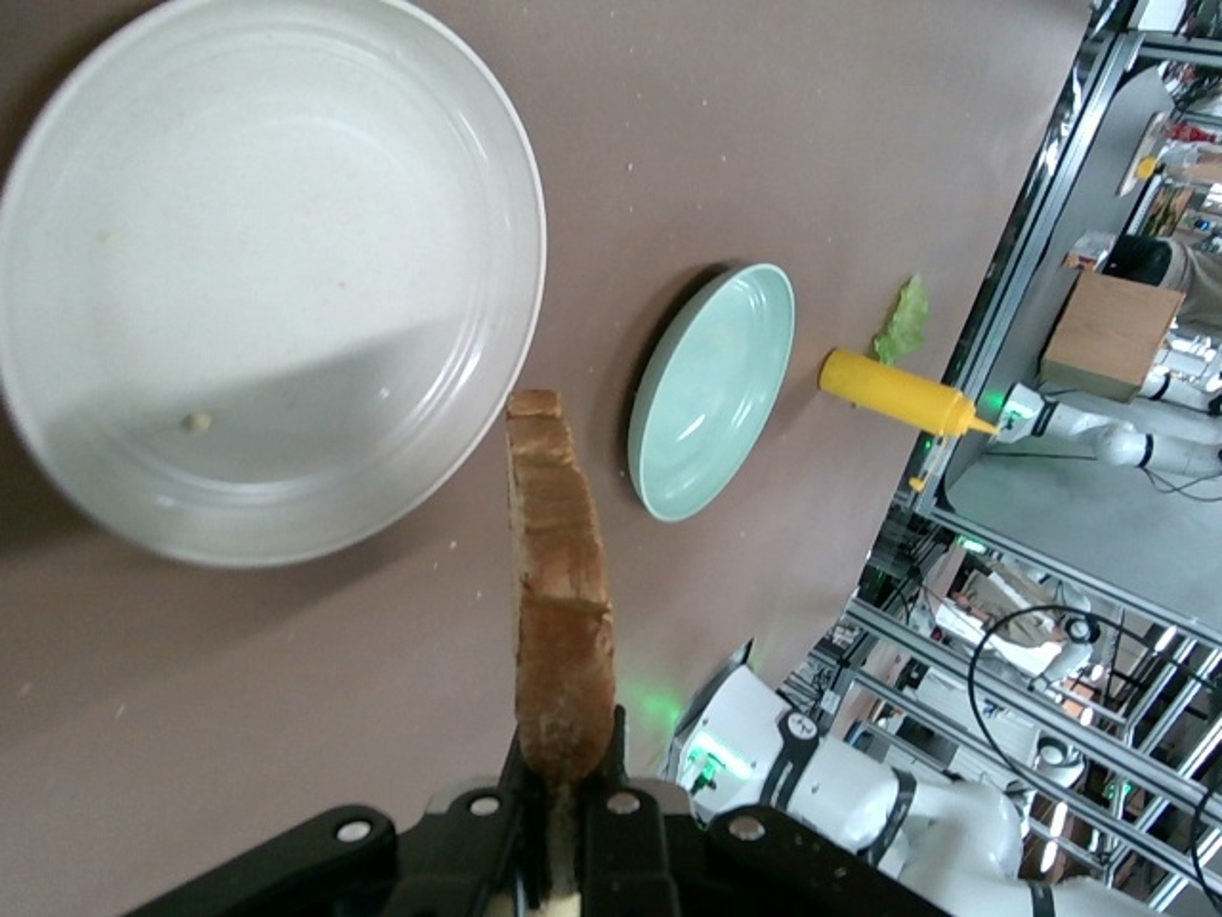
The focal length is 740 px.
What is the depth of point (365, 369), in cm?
30.3
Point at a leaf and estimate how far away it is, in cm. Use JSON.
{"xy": [902, 335], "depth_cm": 94.8}
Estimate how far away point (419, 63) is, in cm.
25.5
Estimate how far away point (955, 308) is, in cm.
122.4
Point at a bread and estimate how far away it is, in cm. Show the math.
Location: (566, 639)
Edges: (518, 590), (606, 587)
Apparent size = √((606 − 518)² + (590 − 587)²) = 88 px
Real size ≈ 1.6 cm
Distance from the camera = focal length × real size ÷ apparent size = 740 × 1.6 ÷ 88 = 13.5 cm
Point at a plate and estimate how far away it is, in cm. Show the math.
Location: (711, 383)
Edges: (648, 508), (770, 266)
Apparent size = √((770 − 648)² + (508 − 266)²) = 271 px
Real size ≈ 19.3 cm
Distance from the camera = focal length × real size ÷ apparent size = 740 × 19.3 ÷ 271 = 52.7 cm
